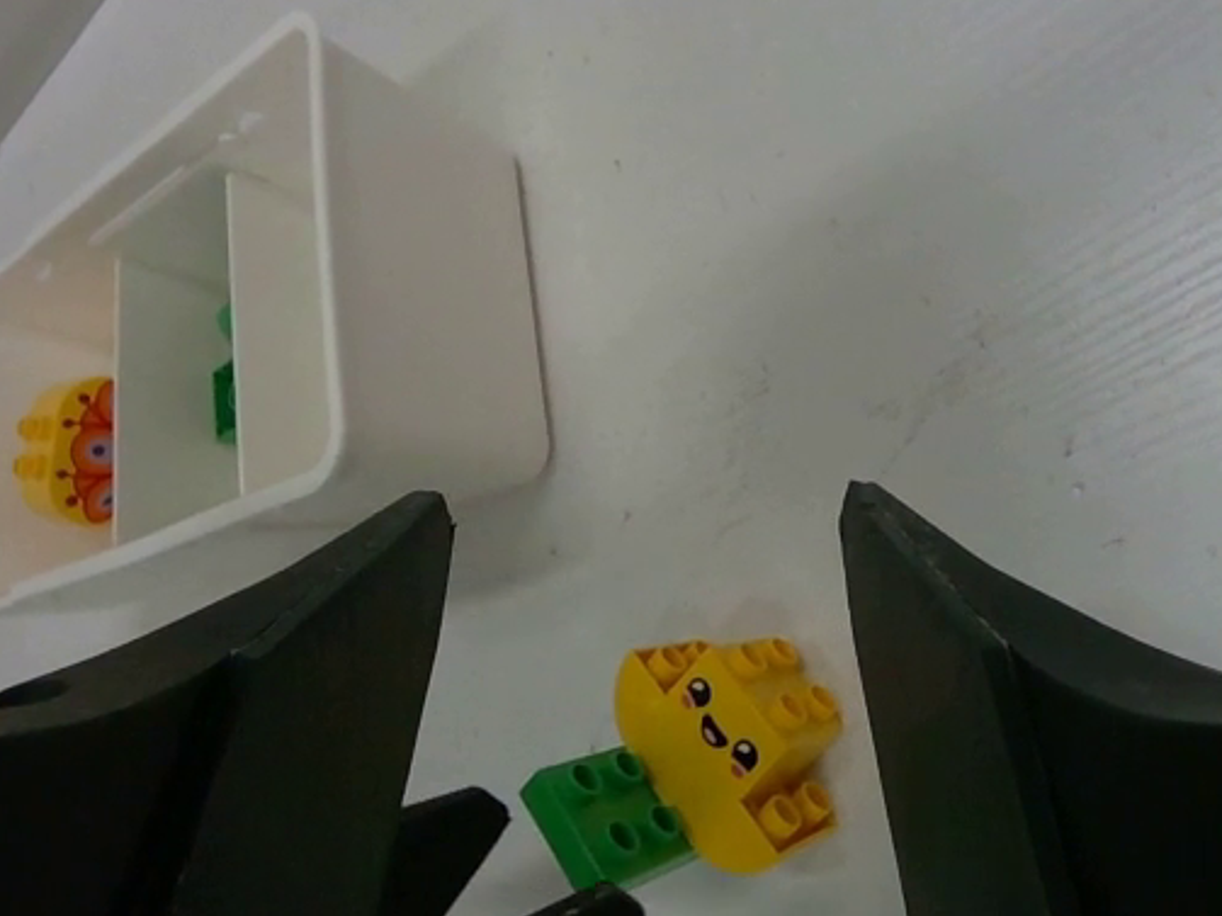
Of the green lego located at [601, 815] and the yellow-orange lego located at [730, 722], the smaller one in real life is the green lego.
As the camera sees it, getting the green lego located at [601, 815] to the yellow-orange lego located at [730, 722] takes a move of 3 cm to the right, 2 cm up and 1 cm forward.
